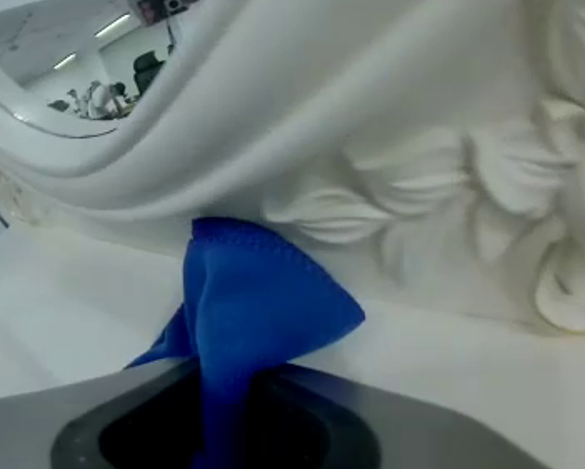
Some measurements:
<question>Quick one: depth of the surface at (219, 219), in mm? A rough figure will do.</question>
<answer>121 mm</answer>
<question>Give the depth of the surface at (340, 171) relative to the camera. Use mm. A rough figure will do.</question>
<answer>85 mm</answer>
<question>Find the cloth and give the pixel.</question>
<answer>(254, 302)</answer>
